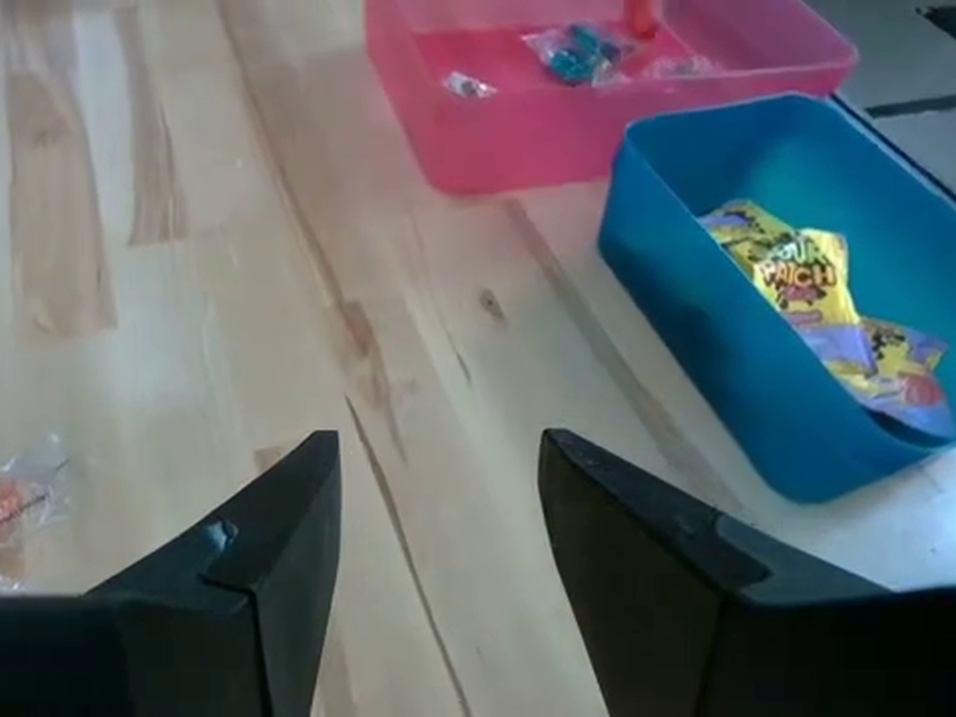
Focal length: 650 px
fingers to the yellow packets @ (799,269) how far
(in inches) The yellow packets @ (799,269) sits 9.7 in from the gripper's fingertips.
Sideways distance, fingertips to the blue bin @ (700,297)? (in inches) Measured sideways from the fingers, the position of the blue bin @ (700,297) is 4.7 in to the right.
